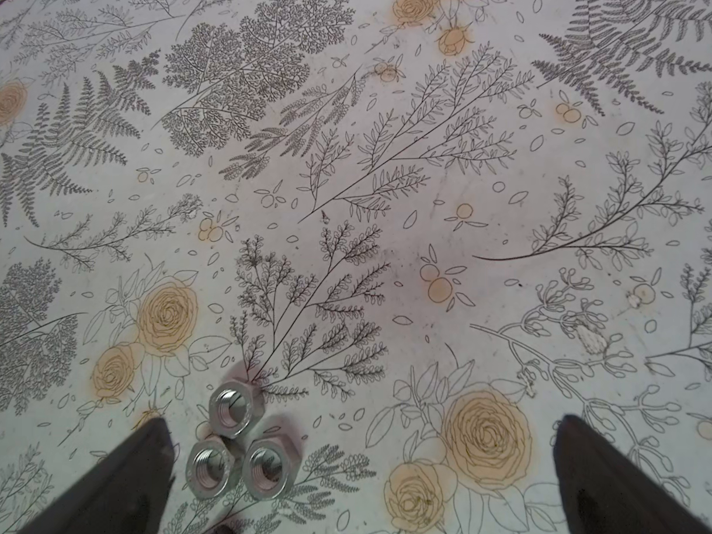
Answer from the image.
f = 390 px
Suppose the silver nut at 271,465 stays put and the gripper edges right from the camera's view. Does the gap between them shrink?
No
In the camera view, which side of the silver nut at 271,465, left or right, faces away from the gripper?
Left
